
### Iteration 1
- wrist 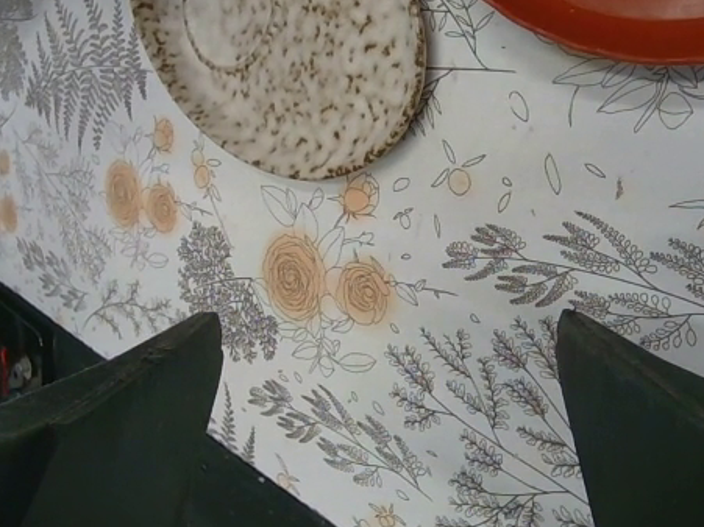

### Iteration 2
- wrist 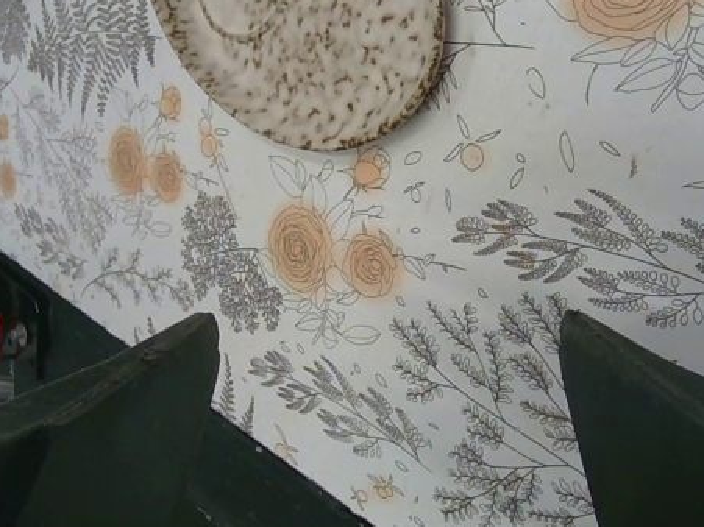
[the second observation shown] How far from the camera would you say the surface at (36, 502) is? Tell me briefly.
Depth: 7.7 cm.
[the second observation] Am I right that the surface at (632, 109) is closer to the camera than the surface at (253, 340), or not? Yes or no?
Yes.

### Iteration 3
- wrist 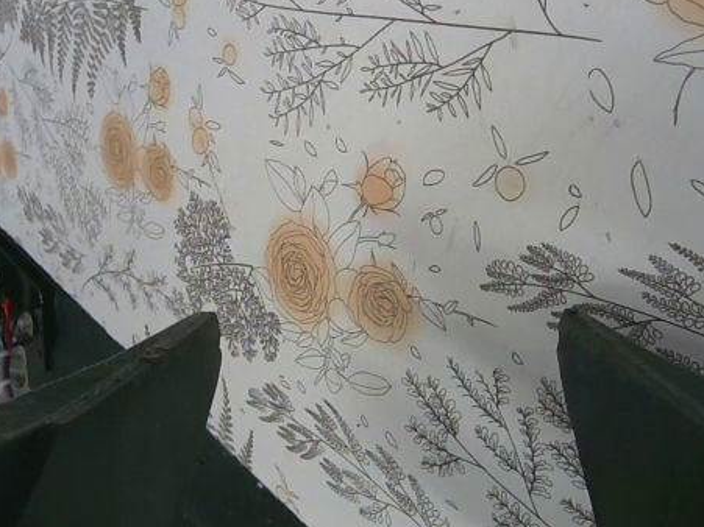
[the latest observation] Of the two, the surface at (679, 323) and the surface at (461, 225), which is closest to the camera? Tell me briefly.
Closer: the surface at (679, 323)
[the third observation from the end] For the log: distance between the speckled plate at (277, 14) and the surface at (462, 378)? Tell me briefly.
They're about 16.3 cm apart.
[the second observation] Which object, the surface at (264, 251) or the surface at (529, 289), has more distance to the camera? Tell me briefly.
the surface at (264, 251)
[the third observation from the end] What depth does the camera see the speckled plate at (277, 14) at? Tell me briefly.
Roughly 25.1 cm from the viewpoint.
